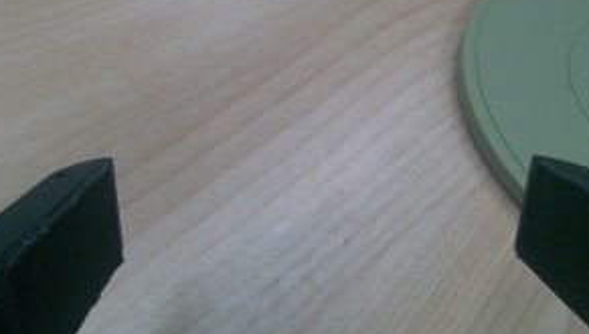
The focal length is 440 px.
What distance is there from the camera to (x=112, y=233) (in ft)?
0.288

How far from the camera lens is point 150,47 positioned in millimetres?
175

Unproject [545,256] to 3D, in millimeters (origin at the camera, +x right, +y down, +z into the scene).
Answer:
(51, 18, 93)

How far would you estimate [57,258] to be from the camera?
0.068 m

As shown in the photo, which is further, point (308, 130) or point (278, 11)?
point (278, 11)

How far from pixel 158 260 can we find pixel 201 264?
0.013m

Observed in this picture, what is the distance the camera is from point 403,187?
0.503 ft

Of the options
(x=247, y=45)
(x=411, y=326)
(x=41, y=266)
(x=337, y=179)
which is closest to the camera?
(x=41, y=266)

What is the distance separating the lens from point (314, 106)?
167 mm

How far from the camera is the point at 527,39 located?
17.4 centimetres

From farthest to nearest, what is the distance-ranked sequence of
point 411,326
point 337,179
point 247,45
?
point 247,45 → point 337,179 → point 411,326

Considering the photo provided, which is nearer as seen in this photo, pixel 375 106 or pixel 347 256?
pixel 347 256

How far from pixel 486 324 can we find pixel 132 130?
13.2 cm

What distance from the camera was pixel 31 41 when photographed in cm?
17.3

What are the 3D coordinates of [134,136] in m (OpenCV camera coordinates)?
(-0.058, -0.011, 0.155)

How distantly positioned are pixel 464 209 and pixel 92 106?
0.453 ft

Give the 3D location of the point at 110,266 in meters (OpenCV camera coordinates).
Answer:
(-0.037, 0.020, 0.087)

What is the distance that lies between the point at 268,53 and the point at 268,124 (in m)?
0.034

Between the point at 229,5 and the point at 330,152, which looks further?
the point at 229,5

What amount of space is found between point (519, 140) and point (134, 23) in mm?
155

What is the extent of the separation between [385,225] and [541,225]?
58 mm

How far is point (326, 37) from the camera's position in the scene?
18.3 centimetres

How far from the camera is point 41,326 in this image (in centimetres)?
6.4
